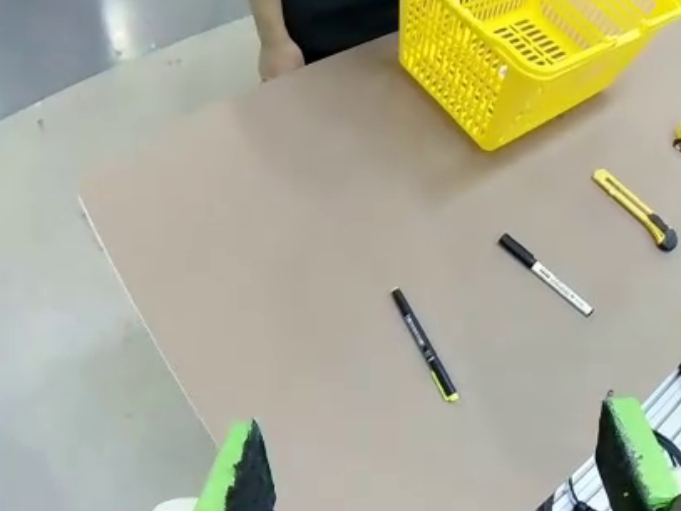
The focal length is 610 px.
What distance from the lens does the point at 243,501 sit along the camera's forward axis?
123 millimetres

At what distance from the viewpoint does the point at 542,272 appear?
26.34 inches

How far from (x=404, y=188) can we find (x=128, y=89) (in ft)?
4.855

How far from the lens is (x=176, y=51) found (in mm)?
1981

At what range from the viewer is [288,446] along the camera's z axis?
55.6 cm

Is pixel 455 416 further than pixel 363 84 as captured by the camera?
No

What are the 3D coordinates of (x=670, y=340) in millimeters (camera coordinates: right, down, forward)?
(393, 106, 649)

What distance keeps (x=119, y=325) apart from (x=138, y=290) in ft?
3.179

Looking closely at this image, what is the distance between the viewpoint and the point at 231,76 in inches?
76.86

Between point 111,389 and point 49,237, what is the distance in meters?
0.488

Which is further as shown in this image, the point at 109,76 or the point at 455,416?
the point at 109,76

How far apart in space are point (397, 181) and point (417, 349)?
20.7 centimetres

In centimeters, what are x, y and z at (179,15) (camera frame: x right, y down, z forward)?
(-61.2, -88.0, 208.9)

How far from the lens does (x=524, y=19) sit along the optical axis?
881 mm

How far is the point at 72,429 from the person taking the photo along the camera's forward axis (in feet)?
4.474

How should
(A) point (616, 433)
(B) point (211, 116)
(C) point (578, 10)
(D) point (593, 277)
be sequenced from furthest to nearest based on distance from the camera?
(C) point (578, 10) > (B) point (211, 116) > (D) point (593, 277) > (A) point (616, 433)

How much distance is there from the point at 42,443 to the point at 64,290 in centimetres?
41.2

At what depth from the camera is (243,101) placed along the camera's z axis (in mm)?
747

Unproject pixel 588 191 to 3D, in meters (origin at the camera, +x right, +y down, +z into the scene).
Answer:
(0.320, -0.082, 0.739)

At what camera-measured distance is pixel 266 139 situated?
0.721m

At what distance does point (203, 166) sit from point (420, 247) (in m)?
0.269

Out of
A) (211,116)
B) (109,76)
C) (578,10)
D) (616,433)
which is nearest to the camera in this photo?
(616,433)
